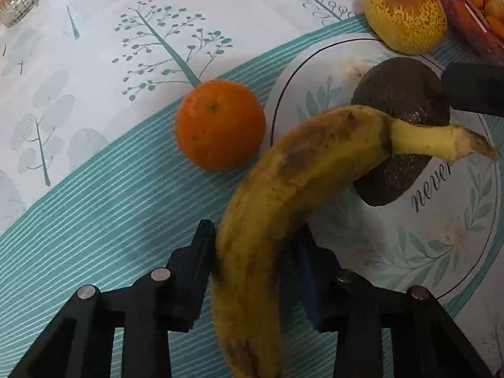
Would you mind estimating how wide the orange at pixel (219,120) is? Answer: 4.3cm
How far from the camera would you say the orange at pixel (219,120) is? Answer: 11.0cm
